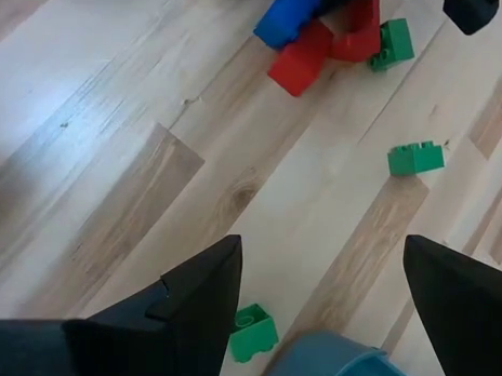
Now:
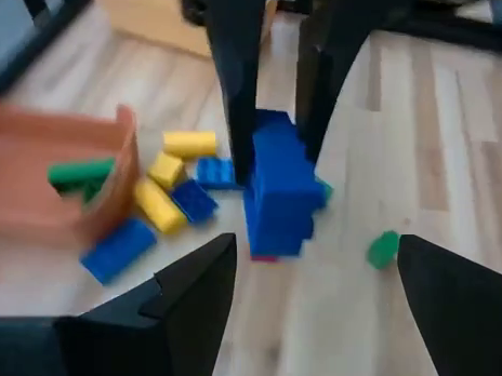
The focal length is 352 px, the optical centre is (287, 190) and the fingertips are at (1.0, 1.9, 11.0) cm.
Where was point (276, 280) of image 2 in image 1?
[286, 116]
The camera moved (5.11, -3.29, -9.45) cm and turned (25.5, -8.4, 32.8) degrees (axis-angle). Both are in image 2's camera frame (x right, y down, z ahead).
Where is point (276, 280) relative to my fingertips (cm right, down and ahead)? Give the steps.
Same point in image 1: (286, 116)
Lens distortion: small
Without the rotation = (286, 116) rotated by (-25.5, 8.4, -32.8) degrees = (340, 265)
Disparity in x = 340 - 276 = 64 px
Pixels from centre = 340 - 287 = 53 px
Depth = (focal length * move right - pixels from centre * move ahead) / disparity = (352 * 5.11 - 53 * (-9.45)) / 64 = (1798.72 - (-500.85)) / 64 = 2299.57 / 64 = 35.9 cm
Right of the camera = (x - centre x) * depth / focal length = (276 - 287) * 35.9 / 352 = -1.1 cm
Down from the camera = (y - centre y) * depth / focal length = (280 - 190) * 35.9 / 352 = 9.2 cm
From the fingertips = (right, down, depth) - fingertips = (-1.1, 9.2, 35.9) - (1.0, 1.9, 11.0) = (-2.1, 7.3, 24.9) cm
Between the fingers? no
